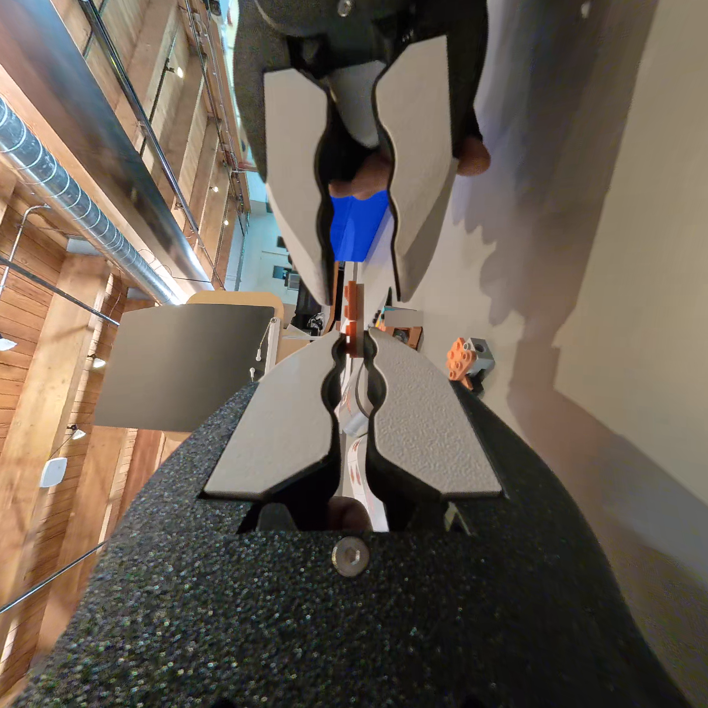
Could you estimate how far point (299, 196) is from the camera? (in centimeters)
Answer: 12.2 centimeters.
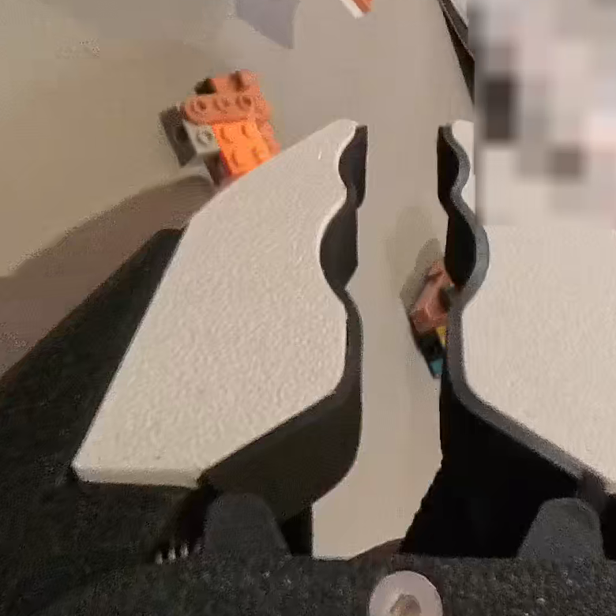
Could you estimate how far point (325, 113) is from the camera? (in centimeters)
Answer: 22.7 centimeters.
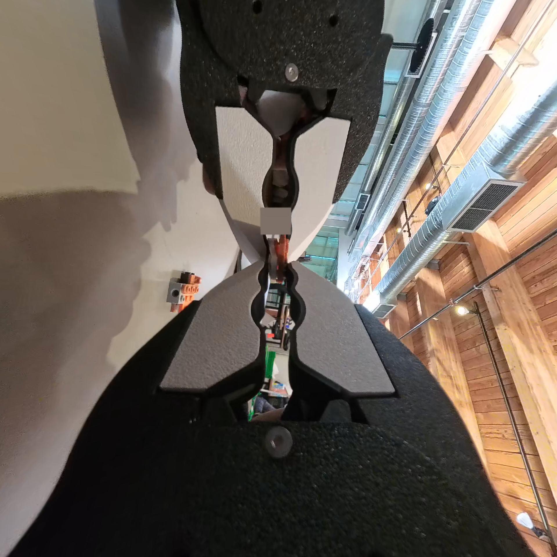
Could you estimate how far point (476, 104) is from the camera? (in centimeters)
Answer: 377.4 centimeters.
